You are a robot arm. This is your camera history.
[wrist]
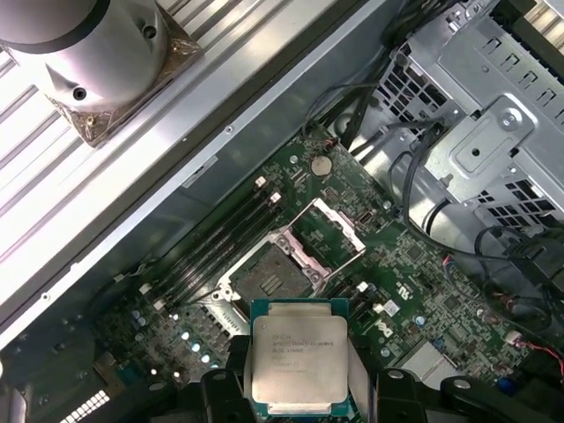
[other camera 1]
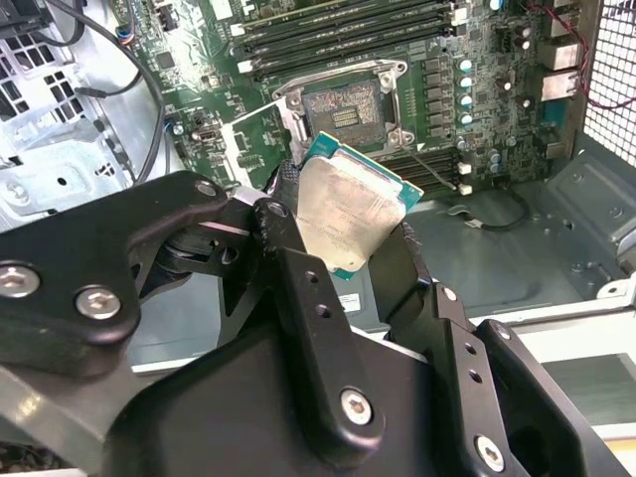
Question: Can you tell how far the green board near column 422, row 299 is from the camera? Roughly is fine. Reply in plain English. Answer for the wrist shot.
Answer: I'd say 0.33m.

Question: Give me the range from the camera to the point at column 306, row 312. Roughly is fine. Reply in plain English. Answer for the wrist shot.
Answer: About 0.16m from the camera.

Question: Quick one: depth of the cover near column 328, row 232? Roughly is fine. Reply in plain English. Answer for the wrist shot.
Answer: Close to 0.34m.

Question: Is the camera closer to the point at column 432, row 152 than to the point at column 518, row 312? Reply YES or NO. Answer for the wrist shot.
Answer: YES.

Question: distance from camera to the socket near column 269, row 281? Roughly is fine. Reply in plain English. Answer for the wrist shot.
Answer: Estimated at 0.33m.

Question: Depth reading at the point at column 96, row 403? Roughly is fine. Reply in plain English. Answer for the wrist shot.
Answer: The point at column 96, row 403 sits about 0.28m away.

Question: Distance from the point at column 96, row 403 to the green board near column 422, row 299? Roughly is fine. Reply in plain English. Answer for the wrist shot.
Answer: 0.30m or so.

